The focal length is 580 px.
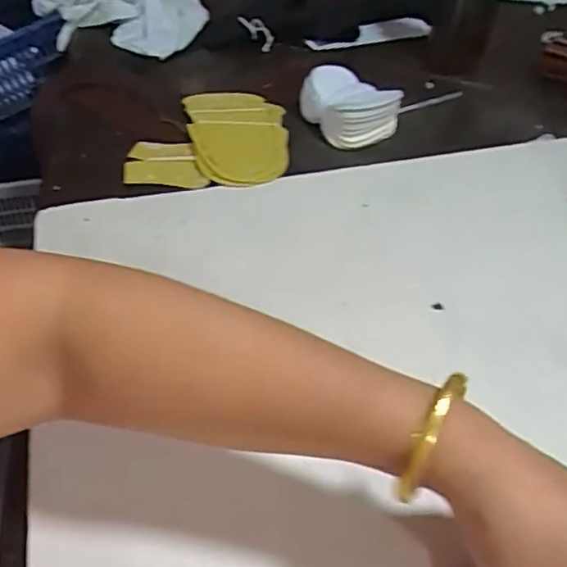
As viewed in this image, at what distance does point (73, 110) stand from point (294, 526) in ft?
1.741

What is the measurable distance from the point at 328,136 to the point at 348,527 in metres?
0.425

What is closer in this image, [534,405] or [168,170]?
[534,405]

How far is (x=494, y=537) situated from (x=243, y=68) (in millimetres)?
647

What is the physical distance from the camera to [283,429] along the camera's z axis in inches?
9.98

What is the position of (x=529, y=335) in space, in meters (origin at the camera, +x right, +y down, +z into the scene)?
(0.187, 0.040, 0.443)

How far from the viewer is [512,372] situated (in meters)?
0.424

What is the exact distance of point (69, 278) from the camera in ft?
0.835

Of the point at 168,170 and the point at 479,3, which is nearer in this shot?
the point at 168,170

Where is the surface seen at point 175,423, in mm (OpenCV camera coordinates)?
(-47, 61, 255)

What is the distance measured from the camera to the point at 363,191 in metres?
0.571

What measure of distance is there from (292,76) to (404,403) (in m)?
0.582

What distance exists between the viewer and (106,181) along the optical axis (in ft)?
1.899

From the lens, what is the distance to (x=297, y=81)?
0.726 meters

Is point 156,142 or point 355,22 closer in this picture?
point 156,142

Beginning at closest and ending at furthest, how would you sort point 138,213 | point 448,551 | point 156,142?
point 448,551, point 138,213, point 156,142

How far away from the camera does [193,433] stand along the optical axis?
261 millimetres

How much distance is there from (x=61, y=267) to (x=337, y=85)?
477 mm

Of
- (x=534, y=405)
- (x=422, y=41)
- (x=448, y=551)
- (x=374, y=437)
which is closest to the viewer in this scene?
(x=374, y=437)

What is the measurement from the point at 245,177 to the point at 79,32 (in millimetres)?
480

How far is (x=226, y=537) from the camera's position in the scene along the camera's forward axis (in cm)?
32.9

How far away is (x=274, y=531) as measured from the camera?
0.332 meters

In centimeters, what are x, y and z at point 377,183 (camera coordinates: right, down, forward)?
(9.4, -10.0, 58.1)
